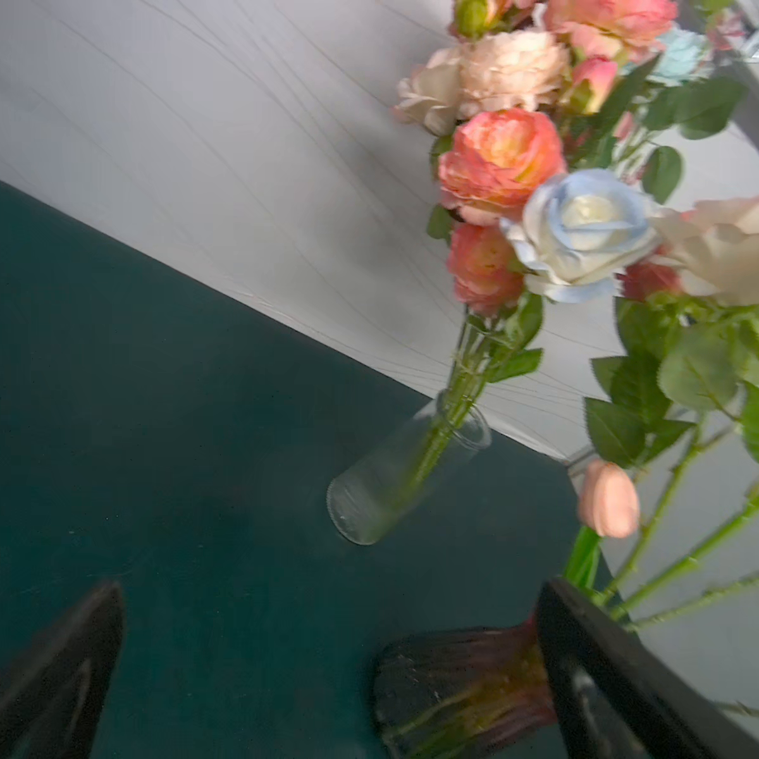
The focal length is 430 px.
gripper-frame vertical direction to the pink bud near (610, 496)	Down
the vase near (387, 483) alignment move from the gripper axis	Right by 6.3 cm; down by 22.0 cm
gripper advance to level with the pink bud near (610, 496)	14.2 cm
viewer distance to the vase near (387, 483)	45.5 cm
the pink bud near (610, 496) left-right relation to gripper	Right
